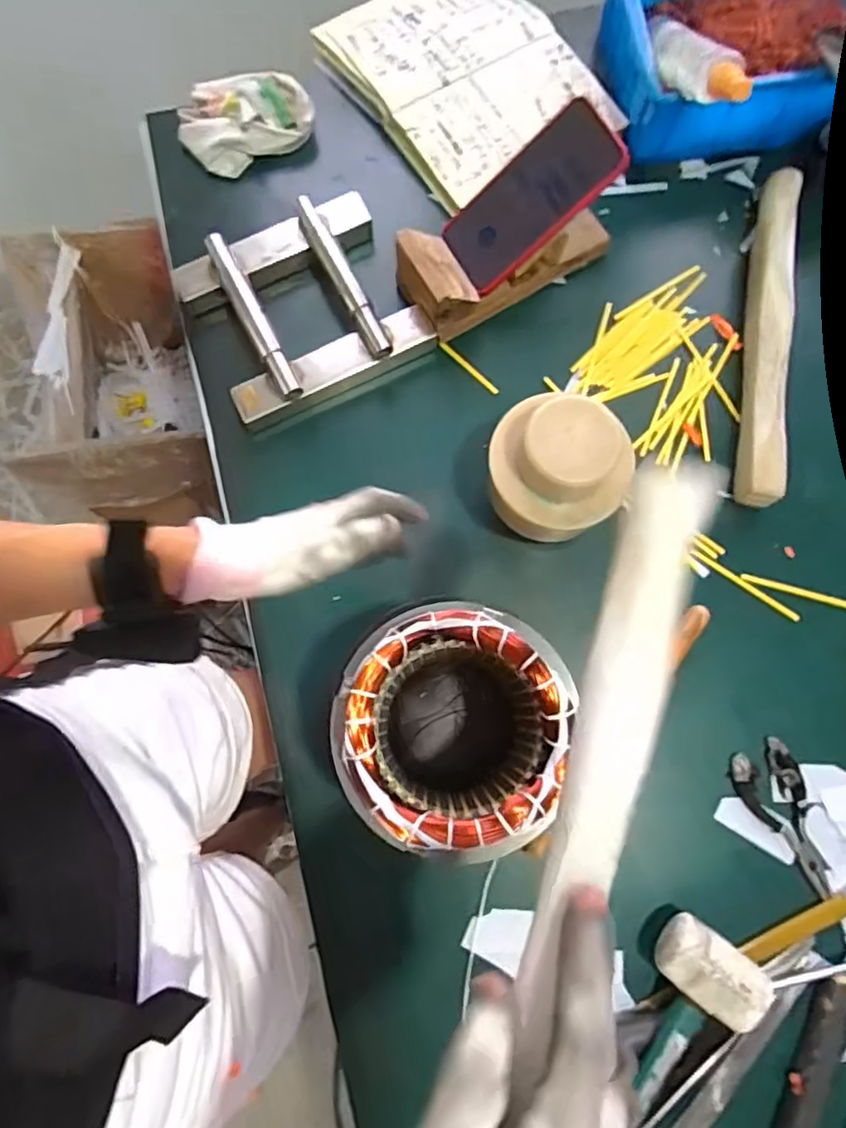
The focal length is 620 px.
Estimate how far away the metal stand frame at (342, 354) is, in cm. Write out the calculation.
Edges: (183, 315), (371, 216)
Actual span ~ 20.1 cm
Span in the image = sqrt((371 - 183)**2 + (315 - 216)**2) = 212 px
Distance = focal length * actual span / span in the image = 620 * 20.1 / 212 = 58.8 cm
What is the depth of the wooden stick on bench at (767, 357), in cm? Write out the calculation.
Edges: (779, 170), (758, 508)
Actual span ~ 31.7 cm
Span in the image = sqrt((779 - 758)**2 + (508 - 170)**2) = 339 px
Distance = focal length * actual span / span in the image = 620 * 31.7 / 339 = 58.0 cm
